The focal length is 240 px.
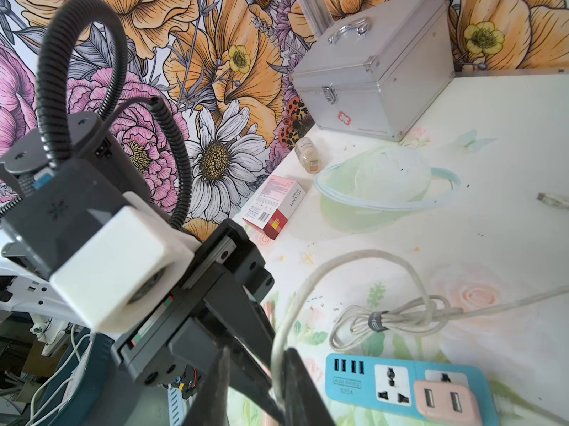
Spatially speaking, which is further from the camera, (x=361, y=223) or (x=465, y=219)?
(x=361, y=223)

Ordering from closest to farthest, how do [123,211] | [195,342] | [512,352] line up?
1. [123,211]
2. [195,342]
3. [512,352]

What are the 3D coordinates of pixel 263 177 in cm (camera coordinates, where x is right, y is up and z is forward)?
(-7.5, 10.6, 78.4)

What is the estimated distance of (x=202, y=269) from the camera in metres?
0.142

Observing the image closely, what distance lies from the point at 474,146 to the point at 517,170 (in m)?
0.069

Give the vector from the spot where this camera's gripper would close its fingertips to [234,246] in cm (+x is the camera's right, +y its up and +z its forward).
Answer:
(-2.4, 3.2, 6.9)

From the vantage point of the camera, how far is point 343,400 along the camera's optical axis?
0.958 ft

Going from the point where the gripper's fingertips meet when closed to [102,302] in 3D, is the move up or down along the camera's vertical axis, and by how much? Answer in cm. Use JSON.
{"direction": "up", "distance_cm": 3.0}

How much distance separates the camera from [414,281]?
352 mm

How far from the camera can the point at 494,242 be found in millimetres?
330

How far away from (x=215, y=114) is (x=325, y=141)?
0.305m

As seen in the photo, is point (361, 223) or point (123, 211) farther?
point (361, 223)

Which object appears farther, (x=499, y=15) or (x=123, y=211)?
(x=499, y=15)

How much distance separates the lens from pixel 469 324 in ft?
0.978

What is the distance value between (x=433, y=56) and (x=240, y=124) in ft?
1.465

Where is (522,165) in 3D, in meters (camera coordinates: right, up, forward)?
(0.313, 0.058, 0.364)

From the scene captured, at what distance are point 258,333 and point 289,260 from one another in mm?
371

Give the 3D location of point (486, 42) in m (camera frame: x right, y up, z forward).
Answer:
(0.349, 0.279, 0.480)

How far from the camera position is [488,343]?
281mm

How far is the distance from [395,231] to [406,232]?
0.051 feet

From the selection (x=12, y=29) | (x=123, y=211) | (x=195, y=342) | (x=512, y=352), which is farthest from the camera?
(x=12, y=29)

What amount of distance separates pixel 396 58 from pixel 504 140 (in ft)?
0.649

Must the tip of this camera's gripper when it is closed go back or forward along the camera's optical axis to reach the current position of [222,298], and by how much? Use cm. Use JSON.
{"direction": "forward", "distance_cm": 3.7}

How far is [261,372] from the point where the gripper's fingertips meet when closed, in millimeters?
42

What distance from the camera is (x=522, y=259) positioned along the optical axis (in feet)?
1.009

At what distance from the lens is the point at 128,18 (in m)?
0.486

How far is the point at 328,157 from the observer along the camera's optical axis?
60.2 centimetres
